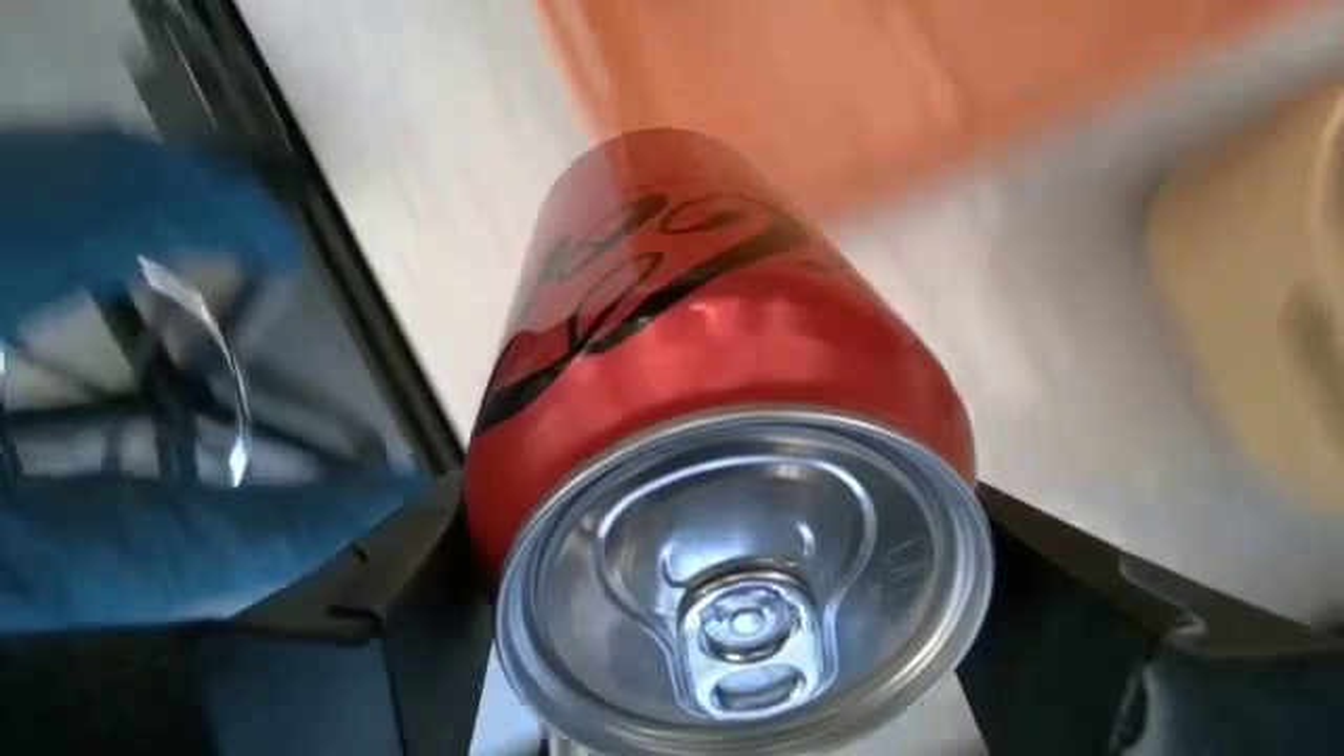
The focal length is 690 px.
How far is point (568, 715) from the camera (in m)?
0.082
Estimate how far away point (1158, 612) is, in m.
0.062
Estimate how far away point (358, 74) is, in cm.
31.8
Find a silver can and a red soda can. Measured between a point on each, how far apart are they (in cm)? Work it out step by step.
Silver can: pixel (744, 589), depth ≈ 7.6 cm
Red soda can: pixel (721, 454), depth ≈ 7.2 cm
Gap in the image plane ≈ 1.6 cm
Depth gap = 7.6 - 7.2 = 0.4 cm
Distance = √(gap in the image plane² + depth gap²) = √(1.6² + 0.4²) = 1.6 cm
